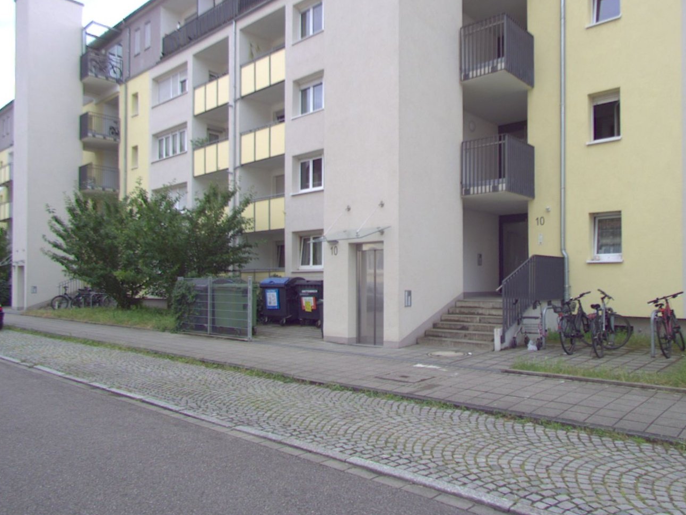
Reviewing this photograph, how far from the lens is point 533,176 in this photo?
13.1 m

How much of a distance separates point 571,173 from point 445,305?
4360 mm

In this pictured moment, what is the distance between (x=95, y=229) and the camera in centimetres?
2211

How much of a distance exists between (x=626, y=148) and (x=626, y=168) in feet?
1.42

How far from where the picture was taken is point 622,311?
11464mm

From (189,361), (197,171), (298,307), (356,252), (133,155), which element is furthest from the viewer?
(133,155)

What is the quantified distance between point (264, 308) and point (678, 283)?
11137 mm

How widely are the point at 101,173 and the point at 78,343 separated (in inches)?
792

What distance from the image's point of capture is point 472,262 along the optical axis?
15211mm

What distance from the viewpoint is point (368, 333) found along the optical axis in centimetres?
1196

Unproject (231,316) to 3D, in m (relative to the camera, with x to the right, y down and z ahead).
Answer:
(-2.78, 1.44, 13.55)

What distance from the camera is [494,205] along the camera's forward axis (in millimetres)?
13931

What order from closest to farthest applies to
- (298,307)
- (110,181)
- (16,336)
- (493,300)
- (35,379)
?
1. (35,379)
2. (493,300)
3. (298,307)
4. (16,336)
5. (110,181)

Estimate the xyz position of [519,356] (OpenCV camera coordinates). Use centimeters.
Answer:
(327, 178, 952)

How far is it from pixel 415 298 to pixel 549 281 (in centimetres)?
317

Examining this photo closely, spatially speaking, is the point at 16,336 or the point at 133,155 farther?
the point at 133,155

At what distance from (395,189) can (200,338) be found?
264 inches

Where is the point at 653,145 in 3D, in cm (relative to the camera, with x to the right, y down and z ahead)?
(681, -238, 1117)

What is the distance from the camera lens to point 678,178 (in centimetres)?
1081

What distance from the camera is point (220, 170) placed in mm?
23437

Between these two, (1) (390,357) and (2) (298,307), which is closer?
(1) (390,357)

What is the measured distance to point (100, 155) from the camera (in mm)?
32189

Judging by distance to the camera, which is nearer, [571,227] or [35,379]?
[35,379]
